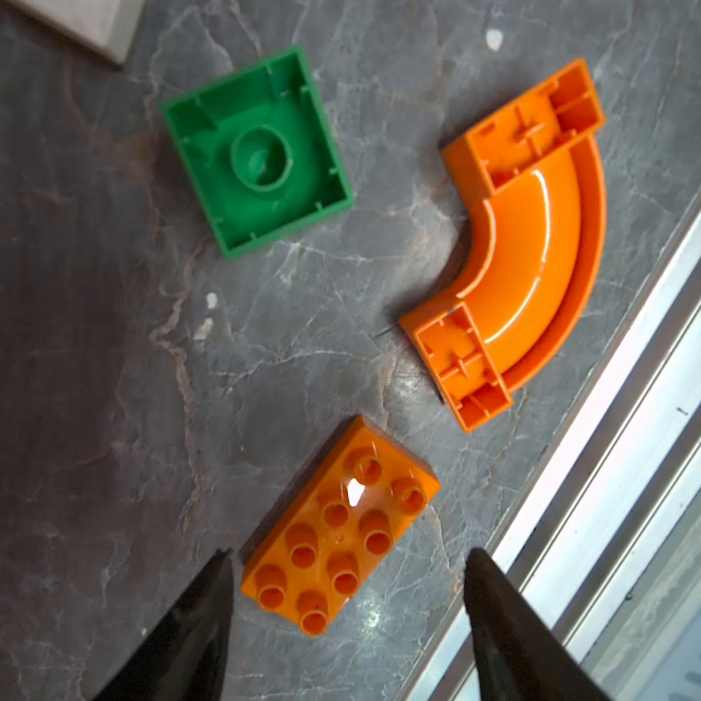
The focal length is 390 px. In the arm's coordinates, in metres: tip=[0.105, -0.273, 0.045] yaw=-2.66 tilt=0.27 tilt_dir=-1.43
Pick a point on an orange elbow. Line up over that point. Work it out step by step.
Orange elbow: at (521, 242)
Going straight down, the gripper lands at: (342, 511)
Offset right in the picture ≈ 0.048 m
Offset up in the picture ≈ 0.073 m
Picture right, in the arm's axes = (cos(yaw), sin(yaw)) = (cos(-2.66), sin(-2.66)) = (-0.886, -0.463)
Picture up, in the arm's axes = (-sin(yaw), cos(yaw)) = (0.463, -0.886)
Move = offset right × picture right + offset up × picture up = 0.048 × (-0.886, -0.463) + 0.073 × (0.463, -0.886) = (-0.009, -0.087) m
Goal = tip + move = (0.105, -0.273) + (-0.009, -0.087) = (0.096, -0.360) m
Distance to move = √((-0.009)² + (-0.087)²) = 0.087 m
Lined up already (within 0.02 m)? 0.087 ≥ 0.02, so no
